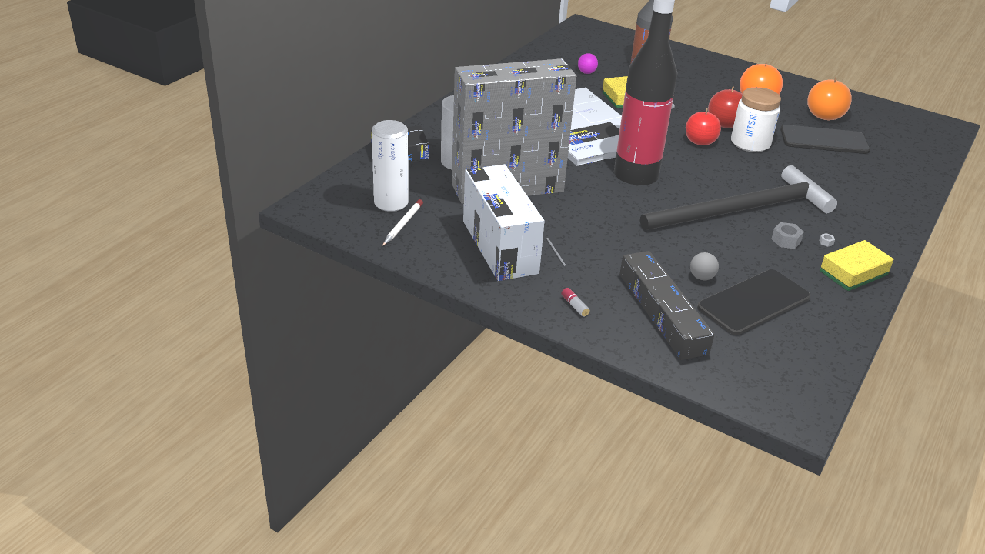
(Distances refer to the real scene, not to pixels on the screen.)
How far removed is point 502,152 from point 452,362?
1.00 metres

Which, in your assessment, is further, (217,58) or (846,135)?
(846,135)

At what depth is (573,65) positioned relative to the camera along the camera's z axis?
6.306 feet

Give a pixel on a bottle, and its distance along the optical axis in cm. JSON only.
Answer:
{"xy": [647, 103], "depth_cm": 147.2}

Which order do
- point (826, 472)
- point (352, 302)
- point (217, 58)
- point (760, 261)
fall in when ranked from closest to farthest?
point (217, 58)
point (760, 261)
point (352, 302)
point (826, 472)

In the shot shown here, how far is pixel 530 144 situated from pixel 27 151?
7.399 ft

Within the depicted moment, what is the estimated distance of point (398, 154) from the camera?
1400mm

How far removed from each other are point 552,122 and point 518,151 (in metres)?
0.07

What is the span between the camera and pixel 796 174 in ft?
5.13

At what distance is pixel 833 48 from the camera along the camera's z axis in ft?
13.37

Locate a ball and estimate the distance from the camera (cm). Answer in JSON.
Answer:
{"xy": [704, 266], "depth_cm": 133.2}

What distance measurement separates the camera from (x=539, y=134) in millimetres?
1452

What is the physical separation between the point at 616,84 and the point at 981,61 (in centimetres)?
296.4

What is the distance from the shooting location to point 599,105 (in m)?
1.76

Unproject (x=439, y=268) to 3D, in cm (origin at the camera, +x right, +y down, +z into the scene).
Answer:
(-7.6, -1.2, 134.9)

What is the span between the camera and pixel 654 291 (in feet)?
4.17

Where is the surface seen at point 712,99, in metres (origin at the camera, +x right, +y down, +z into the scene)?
(0.398, -0.322, 1.717)

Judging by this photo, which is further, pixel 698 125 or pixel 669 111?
pixel 698 125

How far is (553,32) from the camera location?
6.738 feet
